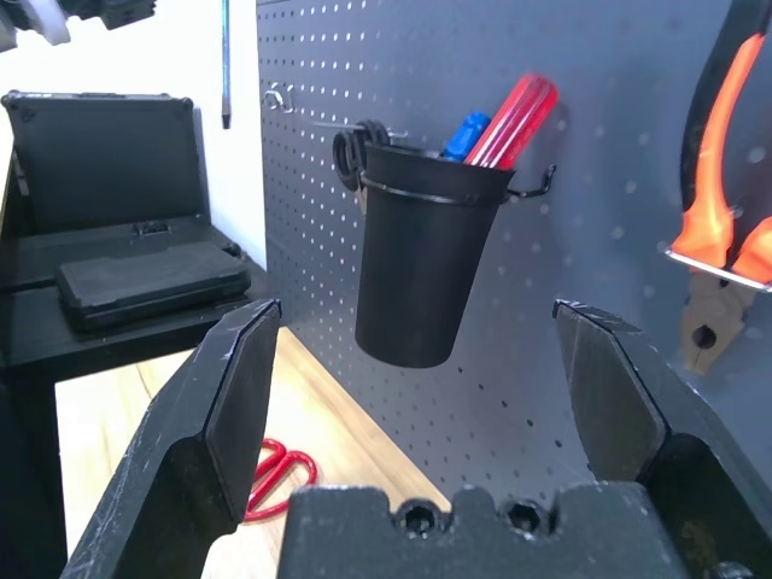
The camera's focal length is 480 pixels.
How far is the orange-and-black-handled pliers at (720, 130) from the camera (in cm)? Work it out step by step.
Actual size ≈ 8.5 cm
Opposite edges: (720, 34), (720, 275)
Apparent size = 275 − 34 = 241 px
Distance from the camera = focal length × actual size / apparent size = 480 × 8.5 / 241 = 16.9 cm
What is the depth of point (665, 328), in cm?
23.2
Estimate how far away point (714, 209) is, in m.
0.181
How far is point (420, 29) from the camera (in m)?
0.346
